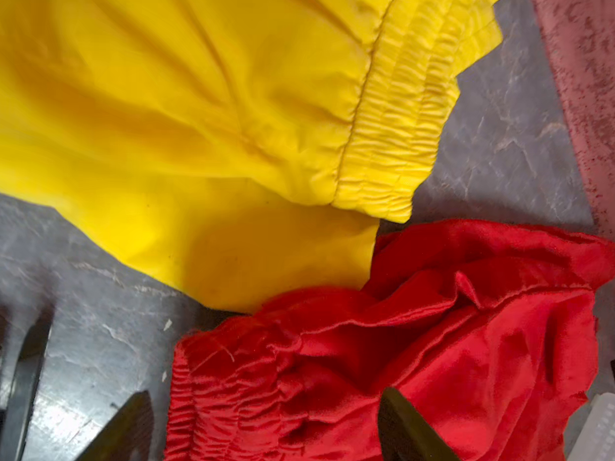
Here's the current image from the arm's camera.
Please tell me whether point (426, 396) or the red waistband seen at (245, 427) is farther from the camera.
My answer is point (426, 396).
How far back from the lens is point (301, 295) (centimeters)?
Estimated at 17.6cm.
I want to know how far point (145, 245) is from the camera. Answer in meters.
The depth is 0.153m.
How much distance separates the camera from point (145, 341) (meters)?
Depth: 0.175m.
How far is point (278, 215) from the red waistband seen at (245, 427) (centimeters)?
About 9.7cm, straight-line.
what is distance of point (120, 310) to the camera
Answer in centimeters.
That's 16.5cm.
